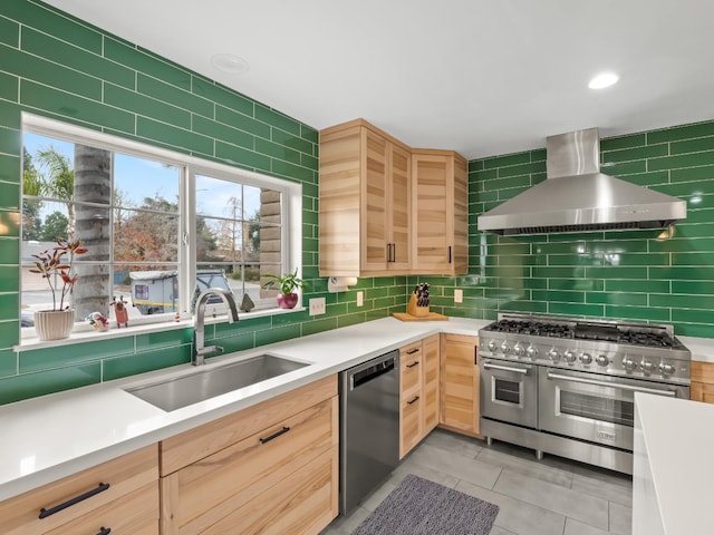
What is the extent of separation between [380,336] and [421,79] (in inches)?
61.5

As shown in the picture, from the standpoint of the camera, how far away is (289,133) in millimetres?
2377

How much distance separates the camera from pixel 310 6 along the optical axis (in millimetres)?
1389

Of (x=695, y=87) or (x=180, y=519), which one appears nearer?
(x=180, y=519)

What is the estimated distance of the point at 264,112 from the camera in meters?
2.21

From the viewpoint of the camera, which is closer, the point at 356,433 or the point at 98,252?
the point at 98,252

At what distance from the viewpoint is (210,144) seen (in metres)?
1.94

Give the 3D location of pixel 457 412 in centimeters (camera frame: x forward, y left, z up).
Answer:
(280, -77, -112)

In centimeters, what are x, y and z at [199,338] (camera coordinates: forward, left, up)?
(177, 77, -34)

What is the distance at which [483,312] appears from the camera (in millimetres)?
3258

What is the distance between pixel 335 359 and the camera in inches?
73.9

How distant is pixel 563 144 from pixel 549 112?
18.0 inches

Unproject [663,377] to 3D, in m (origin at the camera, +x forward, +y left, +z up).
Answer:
(2.12, -1.78, -0.64)

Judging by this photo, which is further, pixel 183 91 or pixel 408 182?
pixel 408 182

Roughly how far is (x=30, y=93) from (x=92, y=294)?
2.68ft

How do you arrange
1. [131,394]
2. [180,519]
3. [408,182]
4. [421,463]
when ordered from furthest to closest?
[408,182] > [421,463] > [131,394] > [180,519]

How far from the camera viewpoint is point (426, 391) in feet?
8.75

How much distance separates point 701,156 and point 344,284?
2584 mm

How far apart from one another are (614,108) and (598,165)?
431 mm

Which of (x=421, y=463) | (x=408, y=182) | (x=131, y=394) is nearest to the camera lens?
(x=131, y=394)

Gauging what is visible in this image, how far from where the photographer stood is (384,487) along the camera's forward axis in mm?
2211

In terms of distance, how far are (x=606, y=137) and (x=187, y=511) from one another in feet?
11.0

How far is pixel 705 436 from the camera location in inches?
38.5
